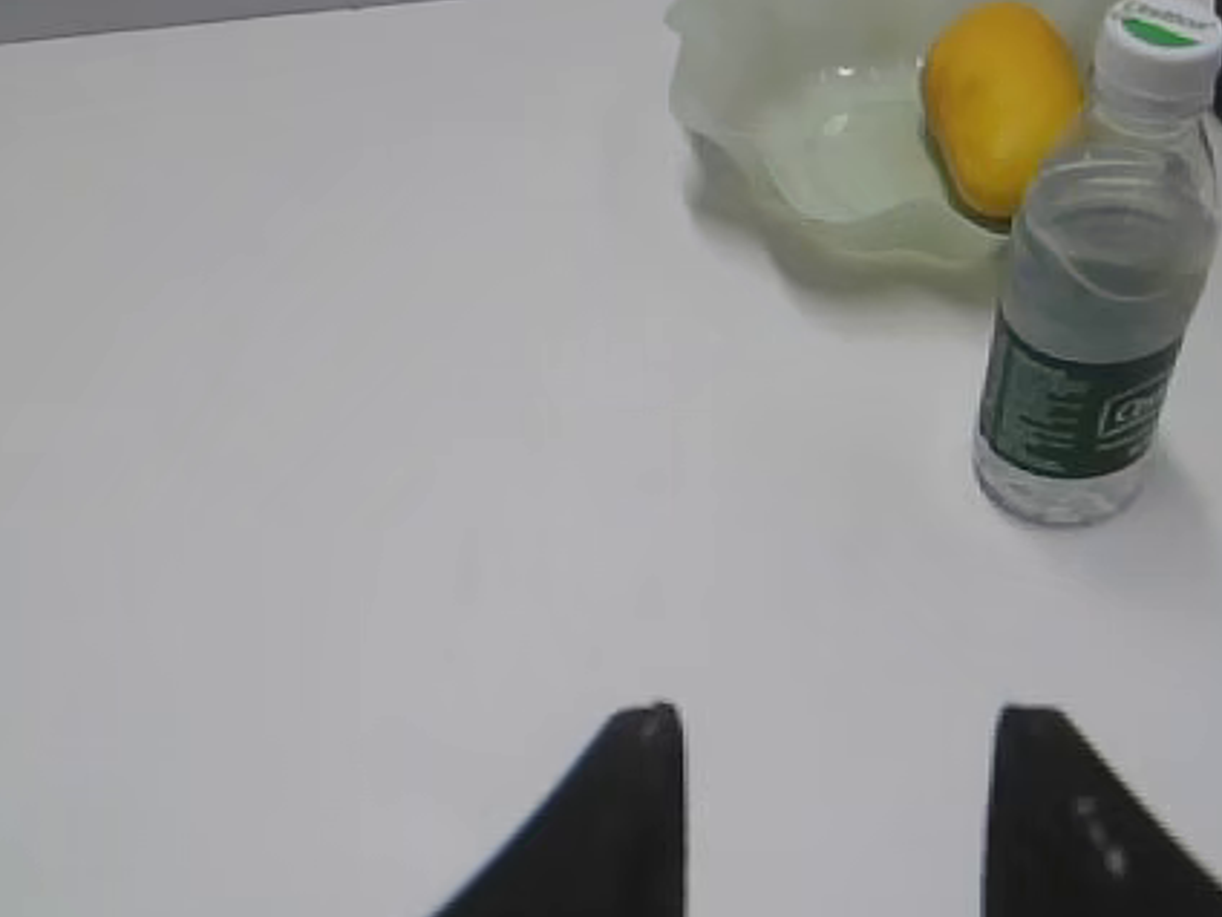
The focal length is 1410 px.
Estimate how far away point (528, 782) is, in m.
0.391
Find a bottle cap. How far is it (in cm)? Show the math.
Location: (1162, 41)
Endpoints: (1096, 43), (1218, 68)
Apparent size = √((1218 - 1096)² + (68 - 43)²) = 125 px
Physical size ≈ 3.1 cm
Depth = focal length · physical size / apparent size = 1410 · 3.1 / 125 = 35.0 cm
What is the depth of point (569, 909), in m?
0.085
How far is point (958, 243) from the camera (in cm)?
51.2
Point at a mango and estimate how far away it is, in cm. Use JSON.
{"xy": [1004, 85], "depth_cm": 55.4}
